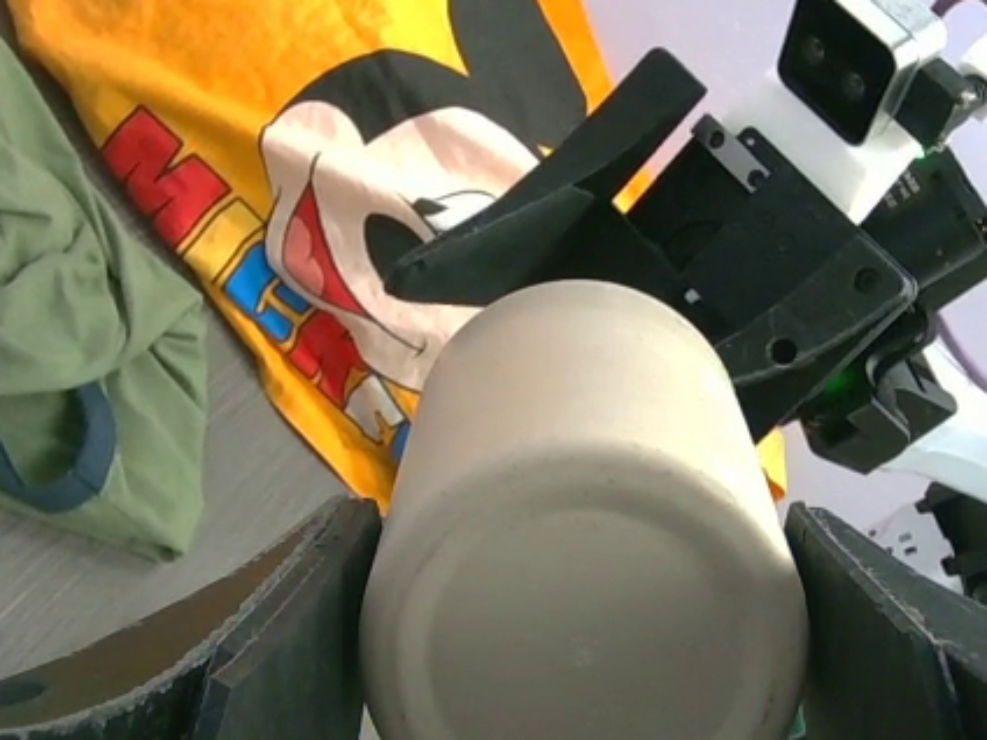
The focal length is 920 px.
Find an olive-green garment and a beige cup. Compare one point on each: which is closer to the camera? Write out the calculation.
Olive-green garment: pixel (29, 345), depth ≈ 43.7 cm
Beige cup: pixel (587, 617), depth ≈ 12.1 cm
Compare the depths: 12.1 < 43.7
Closer: beige cup
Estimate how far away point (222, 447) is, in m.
0.57
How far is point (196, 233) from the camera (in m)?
0.61
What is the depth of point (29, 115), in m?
0.52
